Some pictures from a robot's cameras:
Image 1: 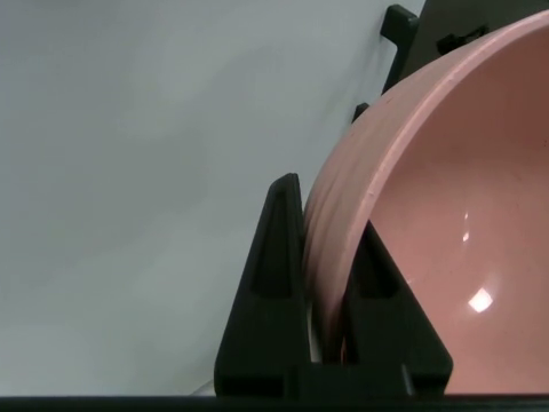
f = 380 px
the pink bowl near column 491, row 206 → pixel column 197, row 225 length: 0.192 m
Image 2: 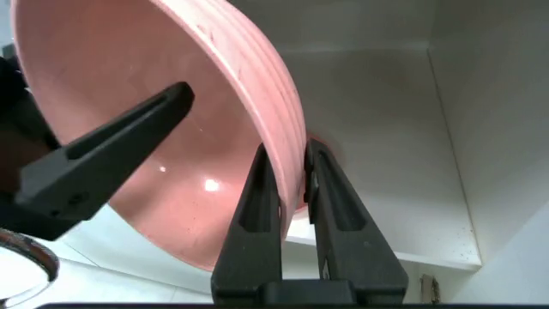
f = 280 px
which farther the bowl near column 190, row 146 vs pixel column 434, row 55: pixel column 434, row 55
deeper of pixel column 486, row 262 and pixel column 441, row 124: pixel column 441, row 124
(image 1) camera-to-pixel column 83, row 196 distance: 0.201 m
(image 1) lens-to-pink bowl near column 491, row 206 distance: 0.158 m
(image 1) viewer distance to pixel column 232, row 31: 0.190 m
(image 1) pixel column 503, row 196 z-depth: 0.156 m
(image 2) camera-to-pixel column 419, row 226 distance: 0.331 m
